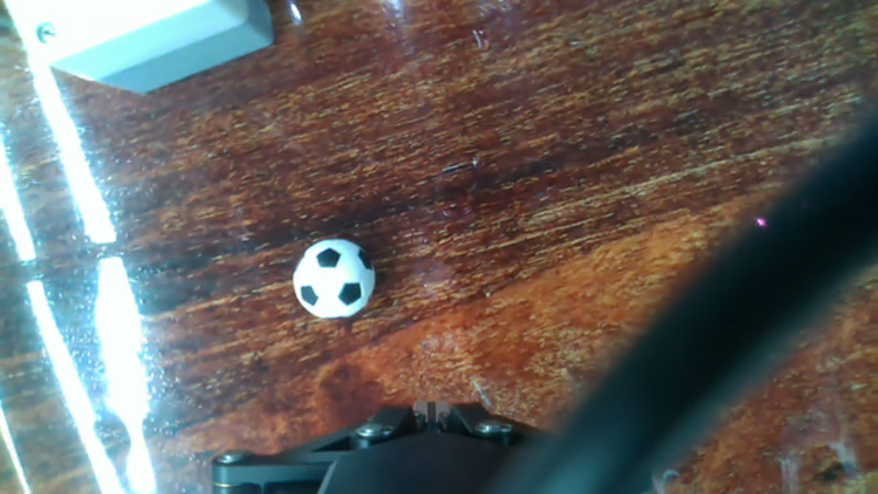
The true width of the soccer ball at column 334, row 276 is 3 cm.
